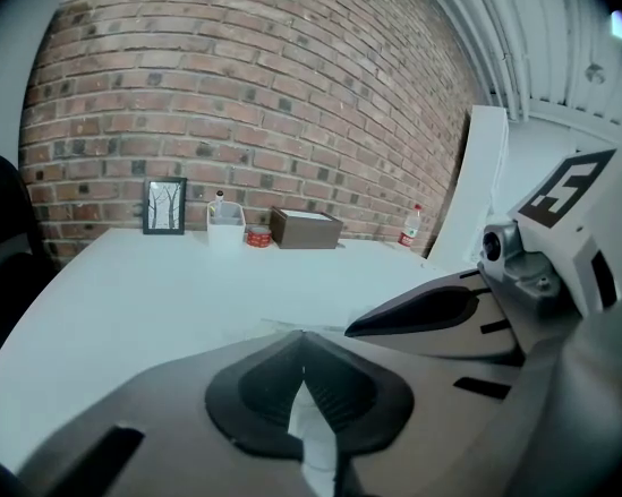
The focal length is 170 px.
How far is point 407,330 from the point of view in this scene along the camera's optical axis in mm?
87

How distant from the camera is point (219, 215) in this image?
0.41 m

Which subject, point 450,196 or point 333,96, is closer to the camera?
point 333,96

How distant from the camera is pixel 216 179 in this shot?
412 mm

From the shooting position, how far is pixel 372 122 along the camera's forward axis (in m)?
0.56

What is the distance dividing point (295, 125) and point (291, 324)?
1.723ft

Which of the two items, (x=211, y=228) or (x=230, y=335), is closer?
(x=230, y=335)

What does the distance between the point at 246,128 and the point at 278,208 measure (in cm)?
25.8

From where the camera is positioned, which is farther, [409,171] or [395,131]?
[409,171]

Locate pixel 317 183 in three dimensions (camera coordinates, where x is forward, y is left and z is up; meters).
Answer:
(0.572, -0.025, 0.224)

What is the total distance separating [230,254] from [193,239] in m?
0.12

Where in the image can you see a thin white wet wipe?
(314, 438)

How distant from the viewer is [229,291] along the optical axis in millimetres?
266

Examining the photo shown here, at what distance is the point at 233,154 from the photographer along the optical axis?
406 mm

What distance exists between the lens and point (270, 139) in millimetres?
433

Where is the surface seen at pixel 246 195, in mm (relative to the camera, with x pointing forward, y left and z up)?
(473, 190, 159)

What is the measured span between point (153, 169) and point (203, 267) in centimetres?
30.8

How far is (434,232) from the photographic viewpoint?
1263 millimetres
